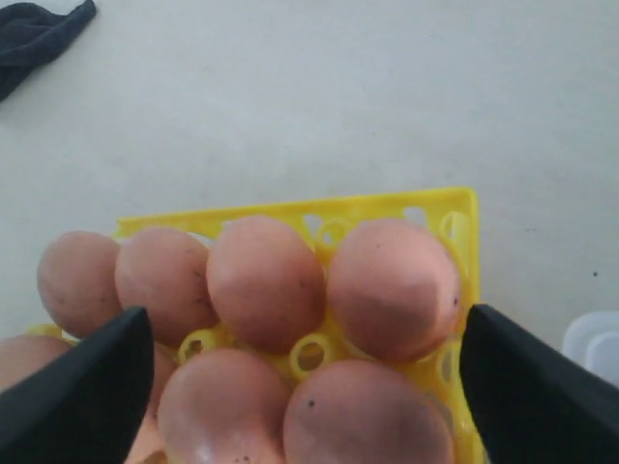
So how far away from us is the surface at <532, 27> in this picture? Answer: Around 27.1 centimetres
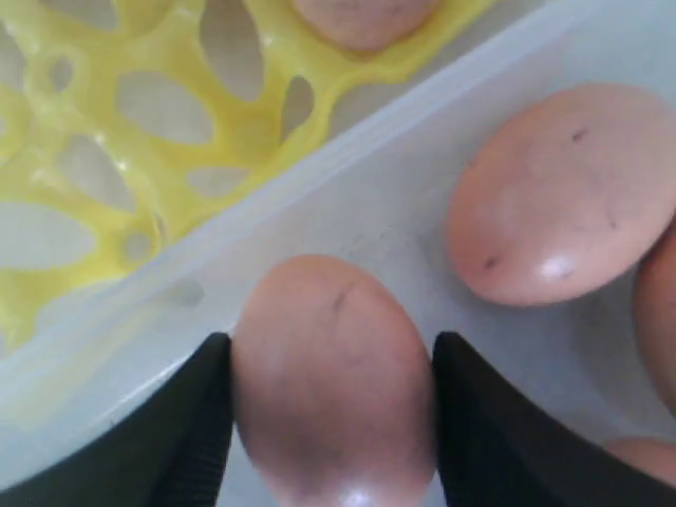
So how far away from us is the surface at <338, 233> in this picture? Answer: Around 15.1 centimetres
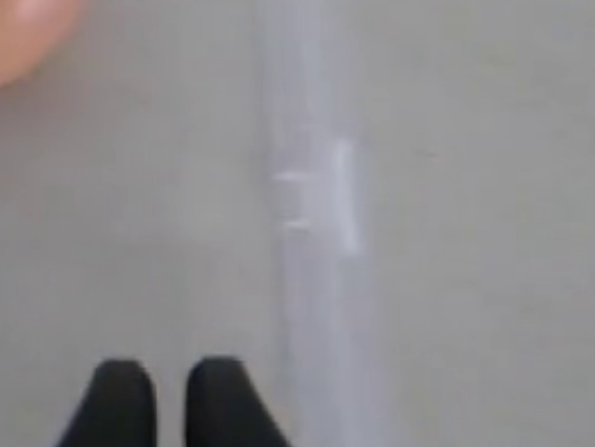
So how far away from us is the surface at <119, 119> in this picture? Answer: Around 31.3 centimetres
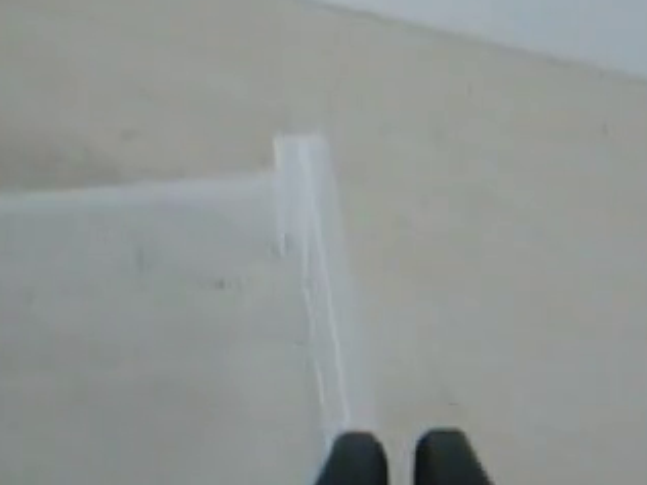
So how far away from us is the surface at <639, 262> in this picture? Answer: Around 43.6 centimetres
